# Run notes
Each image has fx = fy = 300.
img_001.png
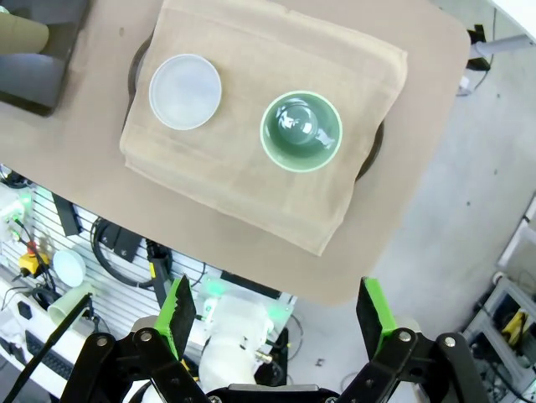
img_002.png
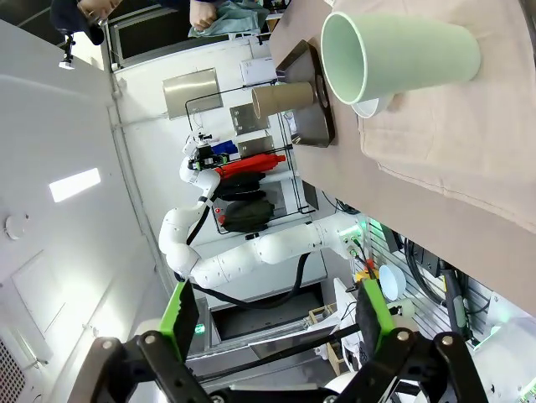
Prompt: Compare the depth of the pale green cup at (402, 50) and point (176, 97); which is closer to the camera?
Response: the pale green cup at (402, 50)

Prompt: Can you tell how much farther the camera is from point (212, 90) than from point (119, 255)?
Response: about 867 mm

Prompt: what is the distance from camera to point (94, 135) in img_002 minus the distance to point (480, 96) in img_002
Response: about 2813 mm

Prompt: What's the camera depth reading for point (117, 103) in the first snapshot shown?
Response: about 479 mm

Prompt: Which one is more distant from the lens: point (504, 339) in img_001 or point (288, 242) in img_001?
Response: point (504, 339) in img_001

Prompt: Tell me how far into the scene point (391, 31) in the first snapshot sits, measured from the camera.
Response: about 412 mm

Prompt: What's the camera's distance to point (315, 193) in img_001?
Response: about 486 mm

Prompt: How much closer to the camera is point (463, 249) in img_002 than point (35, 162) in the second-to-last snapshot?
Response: 157 mm

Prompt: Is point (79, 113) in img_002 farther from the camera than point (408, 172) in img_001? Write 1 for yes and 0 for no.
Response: 1

